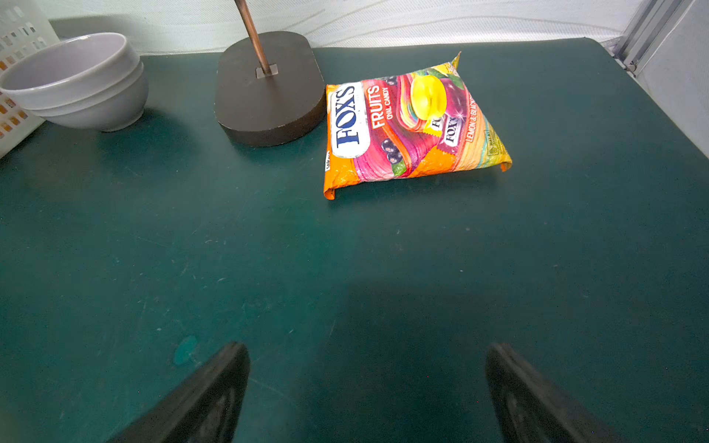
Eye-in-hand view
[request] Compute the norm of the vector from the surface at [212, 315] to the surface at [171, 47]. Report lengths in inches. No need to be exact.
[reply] 19
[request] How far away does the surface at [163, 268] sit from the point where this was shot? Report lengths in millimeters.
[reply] 188
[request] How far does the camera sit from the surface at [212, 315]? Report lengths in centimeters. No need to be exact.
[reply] 17
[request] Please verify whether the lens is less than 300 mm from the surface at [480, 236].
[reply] Yes.
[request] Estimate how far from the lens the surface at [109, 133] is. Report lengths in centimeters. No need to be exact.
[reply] 29
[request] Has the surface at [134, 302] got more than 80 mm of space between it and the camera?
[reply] Yes.
